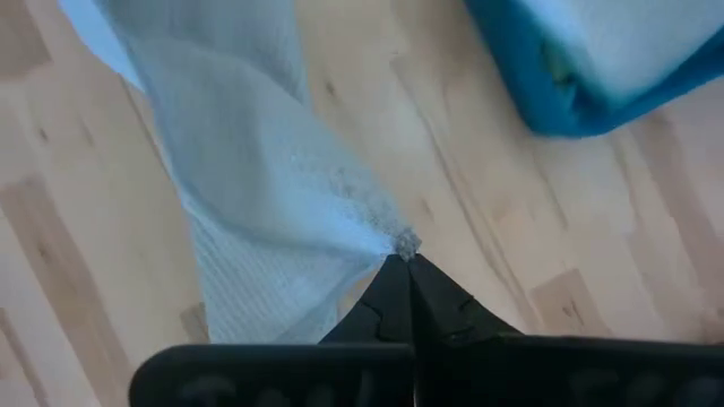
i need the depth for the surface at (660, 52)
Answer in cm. 23.5 centimeters
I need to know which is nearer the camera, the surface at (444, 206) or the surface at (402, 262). the surface at (402, 262)
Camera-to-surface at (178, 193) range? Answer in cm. 29.2 centimeters
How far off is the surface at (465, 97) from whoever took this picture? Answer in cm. 29.2 centimeters
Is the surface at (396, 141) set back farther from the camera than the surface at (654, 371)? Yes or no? yes
